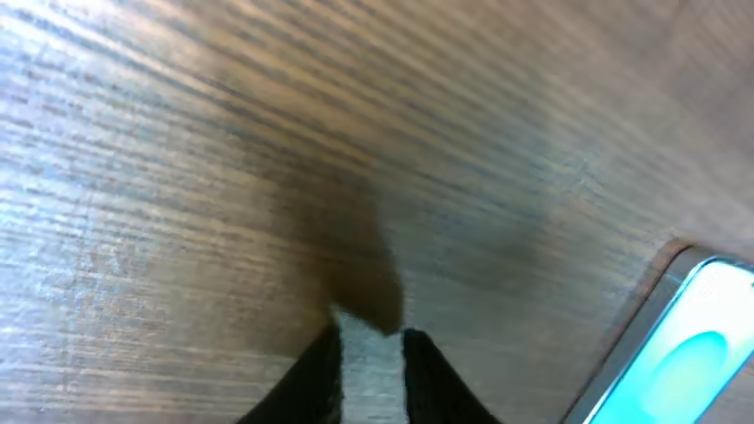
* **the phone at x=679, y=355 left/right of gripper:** Right
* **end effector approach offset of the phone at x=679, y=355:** 3 cm
